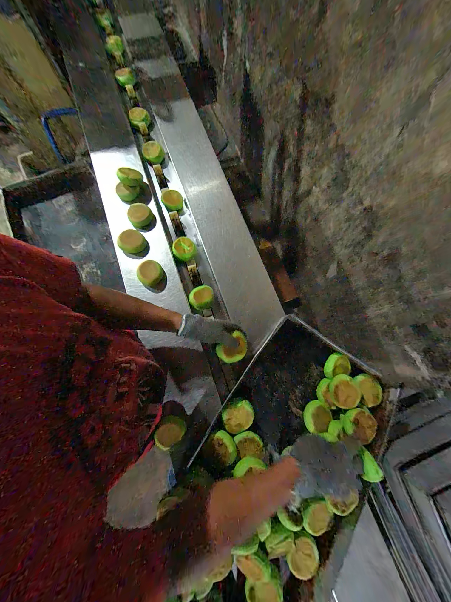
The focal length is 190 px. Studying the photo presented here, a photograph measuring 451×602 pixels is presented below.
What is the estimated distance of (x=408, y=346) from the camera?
0.804m

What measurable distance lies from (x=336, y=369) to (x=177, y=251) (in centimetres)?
59.6

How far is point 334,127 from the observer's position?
0.818 metres

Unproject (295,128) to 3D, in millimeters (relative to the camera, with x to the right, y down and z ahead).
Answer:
(359, -885, 988)

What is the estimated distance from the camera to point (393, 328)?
84.2 centimetres

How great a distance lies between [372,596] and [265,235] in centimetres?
152.4

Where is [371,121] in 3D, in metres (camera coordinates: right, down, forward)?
(0.540, -0.661, 0.712)

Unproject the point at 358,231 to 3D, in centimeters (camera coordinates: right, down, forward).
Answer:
(59.8, -31.3, 86.4)

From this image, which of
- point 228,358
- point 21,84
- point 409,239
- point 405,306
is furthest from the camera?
point 21,84

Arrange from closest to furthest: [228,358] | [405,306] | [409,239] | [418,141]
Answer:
1. [228,358]
2. [418,141]
3. [409,239]
4. [405,306]

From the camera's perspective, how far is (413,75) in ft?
1.920

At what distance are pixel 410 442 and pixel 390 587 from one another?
1.186ft

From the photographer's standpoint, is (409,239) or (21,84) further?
(21,84)

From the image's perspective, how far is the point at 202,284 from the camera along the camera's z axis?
639 millimetres

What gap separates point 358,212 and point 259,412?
2.939 ft

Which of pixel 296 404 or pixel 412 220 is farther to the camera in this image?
pixel 412 220

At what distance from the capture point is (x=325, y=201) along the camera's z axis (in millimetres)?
1006

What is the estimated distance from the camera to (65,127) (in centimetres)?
99.3

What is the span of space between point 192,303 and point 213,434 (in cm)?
35.5

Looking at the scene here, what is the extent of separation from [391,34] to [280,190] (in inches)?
26.55

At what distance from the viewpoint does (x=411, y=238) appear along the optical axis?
68.6cm

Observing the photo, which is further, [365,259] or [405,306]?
[365,259]

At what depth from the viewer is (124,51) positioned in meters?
0.760
